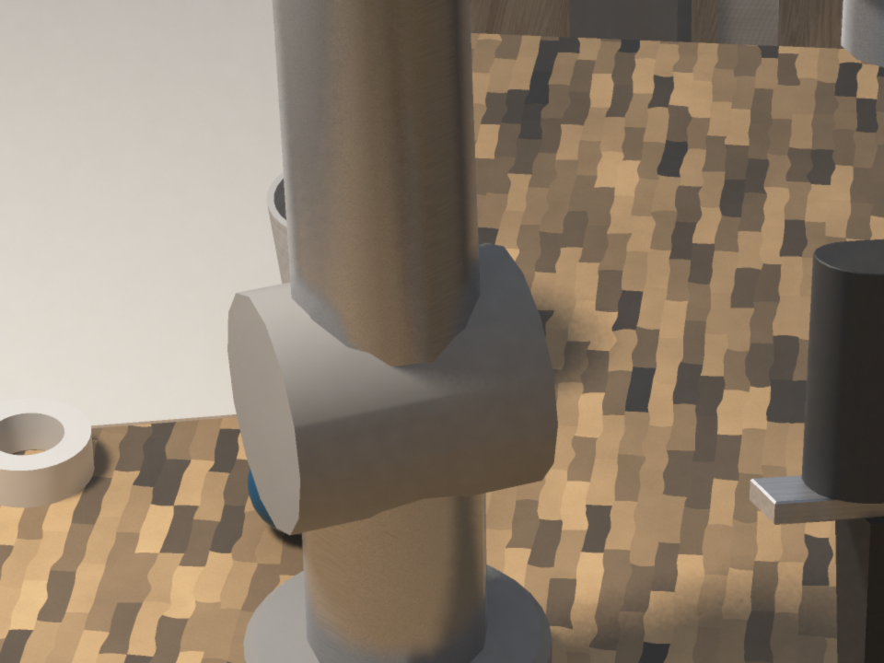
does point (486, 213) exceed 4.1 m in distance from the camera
Nope
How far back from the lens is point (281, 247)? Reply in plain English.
Close to 1.59 m.
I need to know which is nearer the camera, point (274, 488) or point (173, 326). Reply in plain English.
Point (274, 488).
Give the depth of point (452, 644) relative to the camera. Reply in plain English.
The camera is 1.42 m from point (452, 644).
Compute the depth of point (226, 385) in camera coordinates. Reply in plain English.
About 1.65 m from the camera.
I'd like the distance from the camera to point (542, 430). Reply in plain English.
The depth is 1.36 m.
